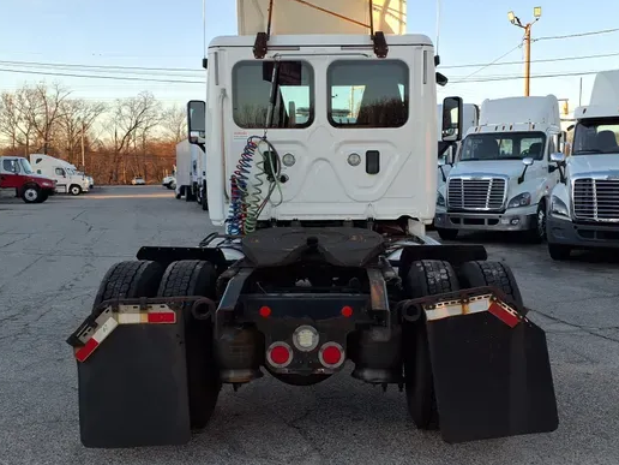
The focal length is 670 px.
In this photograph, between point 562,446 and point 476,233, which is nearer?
point 562,446

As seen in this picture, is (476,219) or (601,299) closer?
(601,299)

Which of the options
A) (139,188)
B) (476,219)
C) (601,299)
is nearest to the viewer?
(601,299)

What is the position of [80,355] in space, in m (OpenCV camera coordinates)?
(-1.20, 0.64, 3.59)

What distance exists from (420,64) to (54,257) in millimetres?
9344

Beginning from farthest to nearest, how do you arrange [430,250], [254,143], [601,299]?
[601,299], [254,143], [430,250]

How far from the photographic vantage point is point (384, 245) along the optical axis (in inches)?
173

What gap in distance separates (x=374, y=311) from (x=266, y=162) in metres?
2.45

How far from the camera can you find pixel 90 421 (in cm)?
362

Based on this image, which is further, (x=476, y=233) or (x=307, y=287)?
(x=476, y=233)

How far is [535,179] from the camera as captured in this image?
14457mm

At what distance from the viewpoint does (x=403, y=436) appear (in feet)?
13.3

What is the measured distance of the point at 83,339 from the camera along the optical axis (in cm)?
360

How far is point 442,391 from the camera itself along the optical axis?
11.6 ft

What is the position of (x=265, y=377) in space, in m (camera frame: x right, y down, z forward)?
(-0.34, 1.14, 5.32)

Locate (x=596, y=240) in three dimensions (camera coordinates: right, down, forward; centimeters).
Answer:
(477, 14, 1100)

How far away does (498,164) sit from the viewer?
585 inches

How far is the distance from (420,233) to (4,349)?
3.94m

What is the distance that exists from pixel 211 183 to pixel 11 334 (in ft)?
9.06

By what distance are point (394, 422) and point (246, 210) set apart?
221 cm

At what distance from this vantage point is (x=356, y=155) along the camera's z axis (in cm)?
567

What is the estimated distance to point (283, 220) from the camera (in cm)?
574

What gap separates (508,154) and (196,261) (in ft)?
40.0
